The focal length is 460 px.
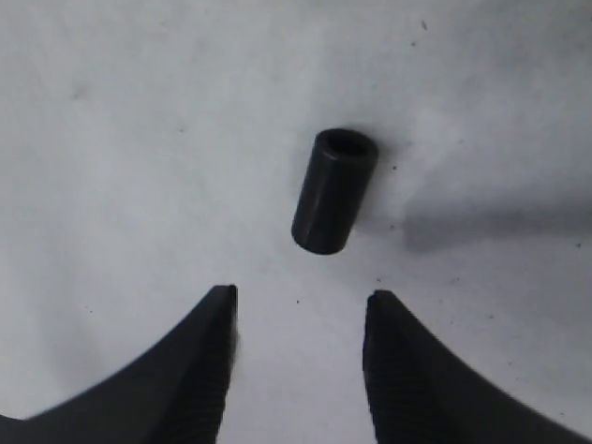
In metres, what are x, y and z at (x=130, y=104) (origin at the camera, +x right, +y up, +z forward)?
(-0.057, 0.040, 0.156)

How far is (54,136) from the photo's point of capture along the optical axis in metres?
0.181

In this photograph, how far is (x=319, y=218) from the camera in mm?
128

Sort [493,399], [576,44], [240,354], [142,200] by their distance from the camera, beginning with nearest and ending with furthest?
[493,399] < [576,44] < [142,200] < [240,354]

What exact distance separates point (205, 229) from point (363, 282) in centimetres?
6.3

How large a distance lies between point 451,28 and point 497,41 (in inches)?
0.42

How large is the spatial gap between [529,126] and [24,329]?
30.2 cm

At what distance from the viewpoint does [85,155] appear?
180 mm

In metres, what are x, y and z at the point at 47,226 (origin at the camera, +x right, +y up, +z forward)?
(-0.117, -0.002, 0.217)

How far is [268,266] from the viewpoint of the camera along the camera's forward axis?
17.3cm

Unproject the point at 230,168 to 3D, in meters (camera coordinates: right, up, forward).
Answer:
(-0.022, 0.018, 0.153)

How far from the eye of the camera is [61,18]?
148mm

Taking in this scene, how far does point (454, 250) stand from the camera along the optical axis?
13.7 cm

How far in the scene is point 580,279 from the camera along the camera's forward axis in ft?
0.415

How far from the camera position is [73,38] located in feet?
0.494

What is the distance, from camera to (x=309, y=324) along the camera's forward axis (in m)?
0.181

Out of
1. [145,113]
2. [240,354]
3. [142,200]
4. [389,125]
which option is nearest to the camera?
[389,125]

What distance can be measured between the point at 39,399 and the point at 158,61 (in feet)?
1.029

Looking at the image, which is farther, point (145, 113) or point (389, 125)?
point (145, 113)

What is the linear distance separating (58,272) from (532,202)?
0.219 metres

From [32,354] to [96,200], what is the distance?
0.572ft

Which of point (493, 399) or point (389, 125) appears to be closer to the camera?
point (493, 399)

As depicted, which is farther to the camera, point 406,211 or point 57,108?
point 57,108
